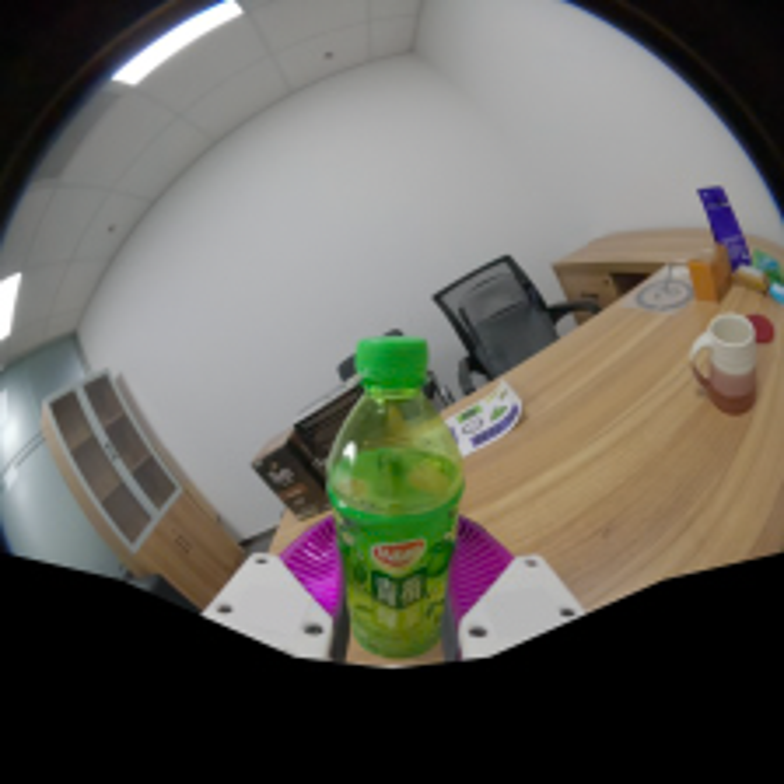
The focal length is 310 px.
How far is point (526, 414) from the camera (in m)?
0.419
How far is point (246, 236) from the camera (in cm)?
144.1
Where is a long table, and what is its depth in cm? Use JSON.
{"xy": [614, 439], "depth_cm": 26.9}
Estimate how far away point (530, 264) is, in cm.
149.0
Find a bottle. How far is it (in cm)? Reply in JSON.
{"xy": [397, 502], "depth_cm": 9.1}
